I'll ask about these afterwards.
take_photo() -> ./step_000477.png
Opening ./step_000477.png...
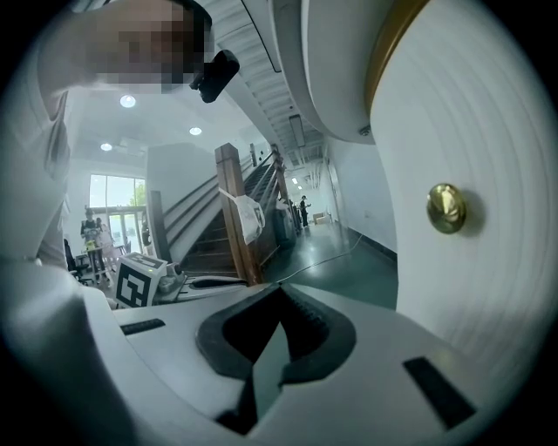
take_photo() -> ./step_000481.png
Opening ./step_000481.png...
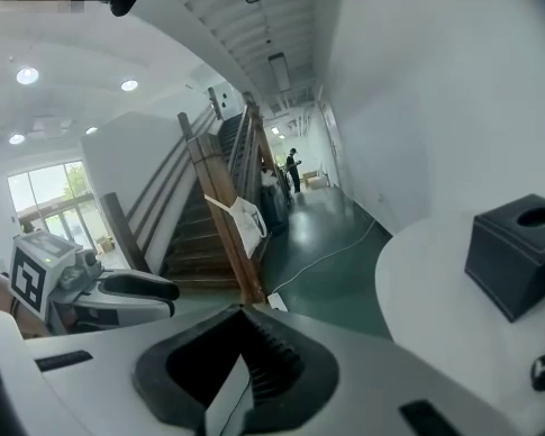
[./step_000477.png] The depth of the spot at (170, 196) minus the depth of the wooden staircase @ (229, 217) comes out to 2.3 feet.
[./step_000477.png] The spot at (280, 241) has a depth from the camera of 7.7 feet.
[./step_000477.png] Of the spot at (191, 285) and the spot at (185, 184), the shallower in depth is the spot at (191, 285).
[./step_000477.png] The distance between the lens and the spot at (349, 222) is 8.3 feet.
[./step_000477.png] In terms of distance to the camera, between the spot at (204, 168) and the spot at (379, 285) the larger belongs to the spot at (204, 168).
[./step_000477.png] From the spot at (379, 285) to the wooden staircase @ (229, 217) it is 4.0 feet.
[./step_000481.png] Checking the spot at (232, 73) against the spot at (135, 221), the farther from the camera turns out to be the spot at (232, 73).
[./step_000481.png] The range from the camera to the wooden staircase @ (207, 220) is 6.8 feet.
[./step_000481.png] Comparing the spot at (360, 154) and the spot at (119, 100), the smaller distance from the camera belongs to the spot at (360, 154).
